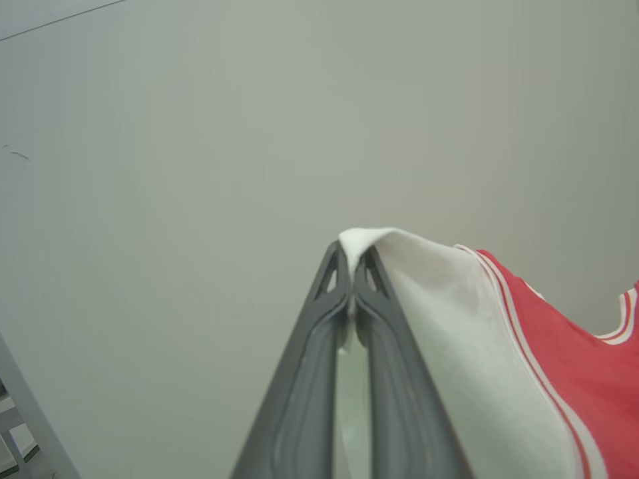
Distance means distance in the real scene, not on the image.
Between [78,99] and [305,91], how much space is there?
25.5 centimetres

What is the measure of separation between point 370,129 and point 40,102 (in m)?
0.381

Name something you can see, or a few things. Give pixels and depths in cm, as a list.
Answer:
- grey partition wall (311, 132): 39.2 cm

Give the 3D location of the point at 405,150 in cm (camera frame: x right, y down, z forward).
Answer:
(11.3, -11.8, 41.6)

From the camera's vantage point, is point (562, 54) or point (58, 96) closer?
point (58, 96)

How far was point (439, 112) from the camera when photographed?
41.8cm

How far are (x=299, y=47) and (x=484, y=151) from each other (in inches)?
11.24

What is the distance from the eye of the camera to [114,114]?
368 mm

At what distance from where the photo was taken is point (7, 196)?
0.381 metres

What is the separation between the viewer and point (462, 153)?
433mm

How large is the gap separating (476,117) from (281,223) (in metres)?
0.302

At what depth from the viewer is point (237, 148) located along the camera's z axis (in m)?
0.383

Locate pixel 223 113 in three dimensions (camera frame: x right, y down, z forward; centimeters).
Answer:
(-11.1, -14.8, 37.8)

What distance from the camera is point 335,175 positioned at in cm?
40.5

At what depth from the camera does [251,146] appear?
0.386m

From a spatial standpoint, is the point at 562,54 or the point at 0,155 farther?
the point at 562,54

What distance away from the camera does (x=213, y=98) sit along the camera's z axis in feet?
1.229
